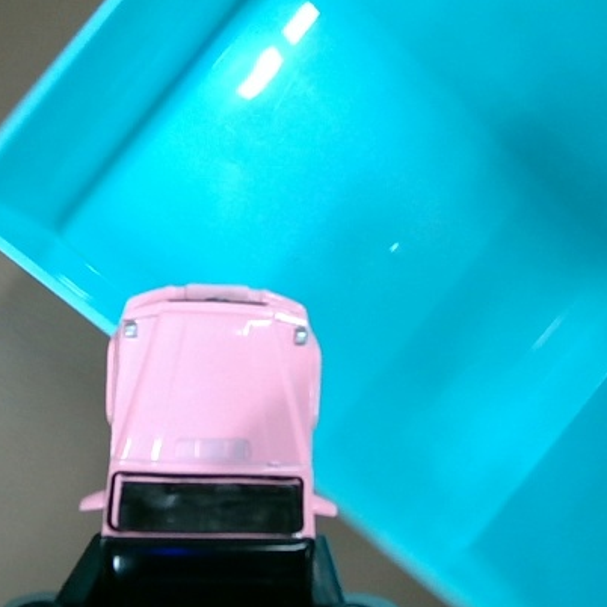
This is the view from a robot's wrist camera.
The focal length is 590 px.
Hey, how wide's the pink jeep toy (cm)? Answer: 5 cm
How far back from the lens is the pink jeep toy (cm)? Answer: 14 cm
